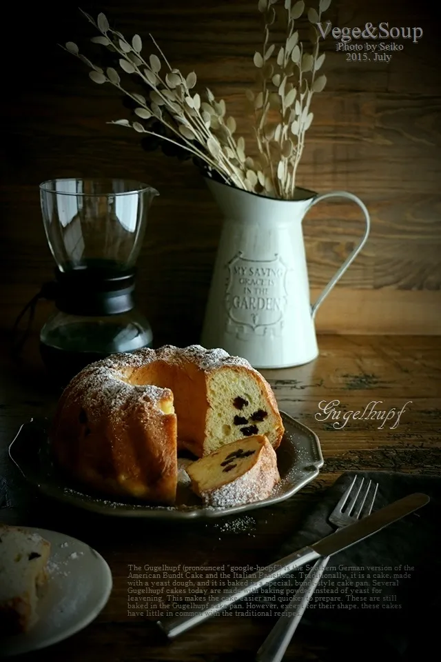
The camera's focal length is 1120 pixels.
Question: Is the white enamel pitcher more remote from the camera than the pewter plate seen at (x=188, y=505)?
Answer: yes

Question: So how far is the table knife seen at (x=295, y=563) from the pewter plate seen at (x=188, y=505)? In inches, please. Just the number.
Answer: 5

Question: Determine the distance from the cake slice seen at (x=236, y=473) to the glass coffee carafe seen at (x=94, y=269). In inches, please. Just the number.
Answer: 13

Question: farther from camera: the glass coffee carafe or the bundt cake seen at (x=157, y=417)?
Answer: glass coffee carafe

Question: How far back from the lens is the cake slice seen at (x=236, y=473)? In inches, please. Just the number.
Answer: 33

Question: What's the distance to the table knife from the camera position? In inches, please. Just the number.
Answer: 30

